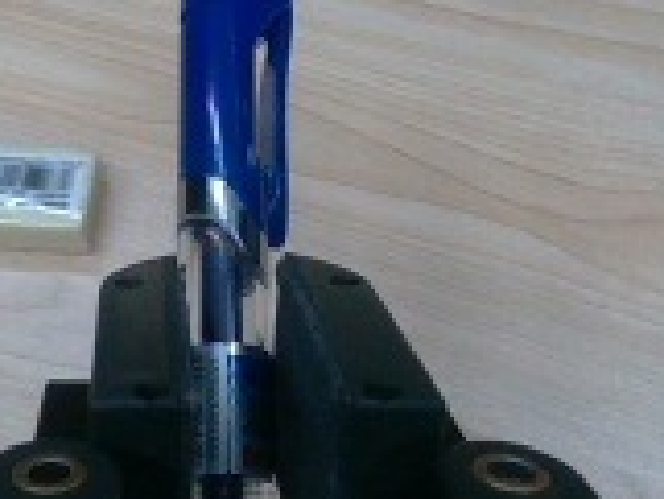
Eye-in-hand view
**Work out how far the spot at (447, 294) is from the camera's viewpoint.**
20.6 centimeters.

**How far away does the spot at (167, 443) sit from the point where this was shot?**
7.5 centimeters.

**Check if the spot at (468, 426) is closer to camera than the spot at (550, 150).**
Yes.

